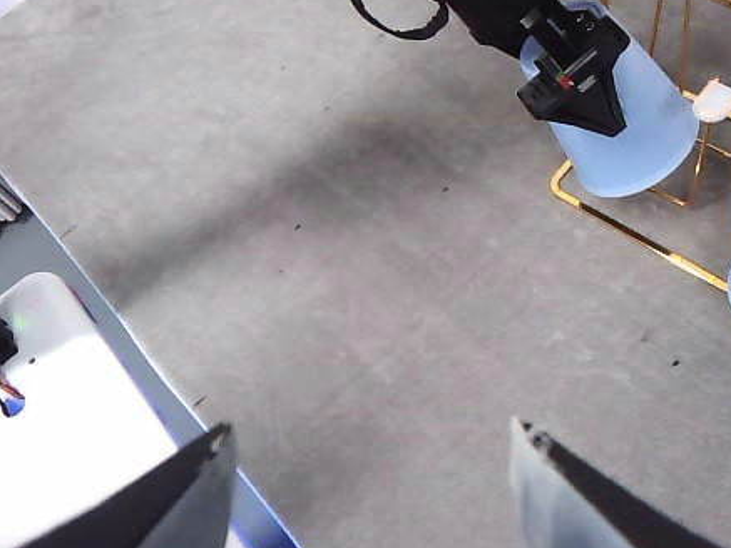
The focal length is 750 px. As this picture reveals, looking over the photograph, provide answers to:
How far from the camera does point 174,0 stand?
78.3 centimetres

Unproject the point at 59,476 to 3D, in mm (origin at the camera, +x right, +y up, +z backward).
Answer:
(-217, -145, -540)

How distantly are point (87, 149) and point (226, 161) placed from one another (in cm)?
14.4

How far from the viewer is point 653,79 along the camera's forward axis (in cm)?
43.2

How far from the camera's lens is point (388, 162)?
61.4 centimetres

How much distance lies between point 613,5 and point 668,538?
631 mm

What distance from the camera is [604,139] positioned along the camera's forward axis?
442 mm

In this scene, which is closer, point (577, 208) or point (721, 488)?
point (721, 488)

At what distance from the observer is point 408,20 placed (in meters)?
0.690

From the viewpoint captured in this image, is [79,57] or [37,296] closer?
[37,296]

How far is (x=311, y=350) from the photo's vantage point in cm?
54.5

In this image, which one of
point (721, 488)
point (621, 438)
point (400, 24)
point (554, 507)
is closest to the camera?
point (554, 507)

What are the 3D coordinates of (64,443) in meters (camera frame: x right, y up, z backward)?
(-0.218, -0.123, -0.552)

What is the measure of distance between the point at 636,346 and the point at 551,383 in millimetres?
60

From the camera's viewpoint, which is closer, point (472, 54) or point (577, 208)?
point (577, 208)

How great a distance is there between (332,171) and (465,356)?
20.4 cm

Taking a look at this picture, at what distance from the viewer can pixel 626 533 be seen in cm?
9.2

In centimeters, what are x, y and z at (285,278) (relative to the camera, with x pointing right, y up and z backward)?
(-6.2, -0.3, -58.2)

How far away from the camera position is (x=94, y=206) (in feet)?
2.187

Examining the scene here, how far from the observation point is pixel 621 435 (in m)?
0.462

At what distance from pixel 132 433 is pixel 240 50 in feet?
1.226

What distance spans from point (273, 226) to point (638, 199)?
279mm

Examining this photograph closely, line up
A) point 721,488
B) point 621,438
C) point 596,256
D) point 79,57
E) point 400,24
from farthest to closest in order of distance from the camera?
point 79,57, point 400,24, point 596,256, point 621,438, point 721,488
